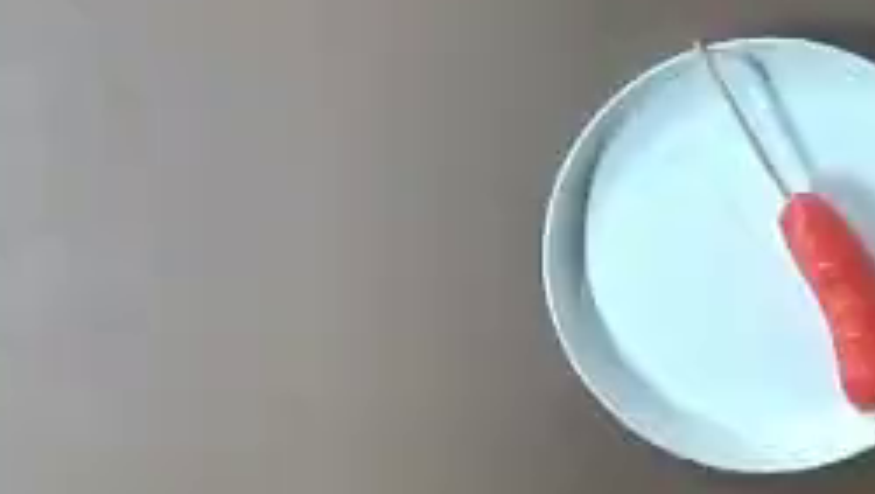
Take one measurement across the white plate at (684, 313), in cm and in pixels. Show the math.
True size: about 18.2 cm
Opposite edges: (766, 40), (766, 471)
Size in the image = 471 - 40 = 431 px
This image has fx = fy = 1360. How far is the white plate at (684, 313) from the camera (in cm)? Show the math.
Depth = focal length * true size / size in the image = 1360 * 18.2 / 431 = 57.4 cm
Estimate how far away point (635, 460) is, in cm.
59.4
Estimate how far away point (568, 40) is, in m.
0.566
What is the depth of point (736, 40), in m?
0.560
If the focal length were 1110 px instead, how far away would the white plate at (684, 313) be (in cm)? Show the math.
Depth = focal length * true size / size in the image = 1110 * 18.2 / 431 = 46.9 cm
